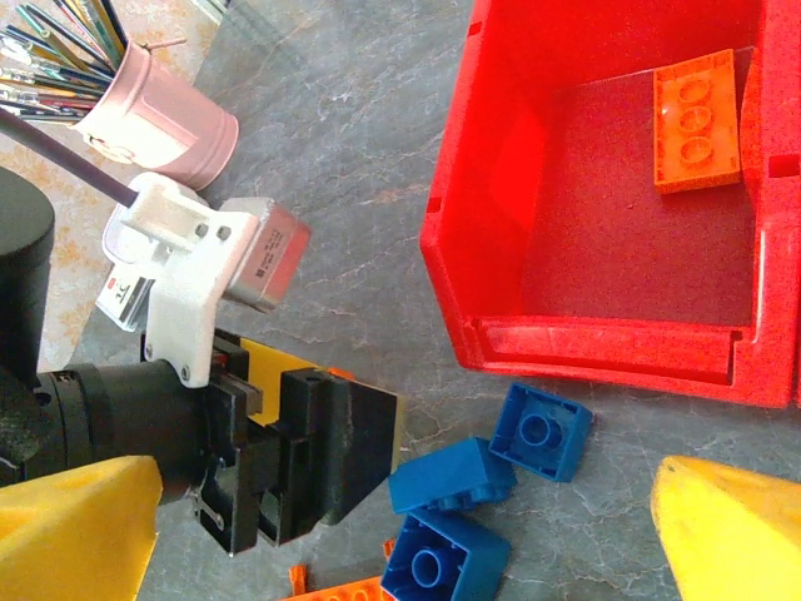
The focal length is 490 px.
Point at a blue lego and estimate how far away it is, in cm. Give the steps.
Position in the image: (543, 428)
Opposite edges: (500, 418), (582, 448)
Apparent size = √((582 − 500)² + (448 − 418)²) = 87 px
Physical size ≈ 3.5 cm
Depth = focal length × physical size / apparent size = 490 × 3.5 / 87 = 19.7 cm
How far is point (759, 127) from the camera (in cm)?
14.1
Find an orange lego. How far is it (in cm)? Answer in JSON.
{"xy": [696, 144], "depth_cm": 21.4}
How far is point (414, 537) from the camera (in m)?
0.20
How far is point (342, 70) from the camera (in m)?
0.42
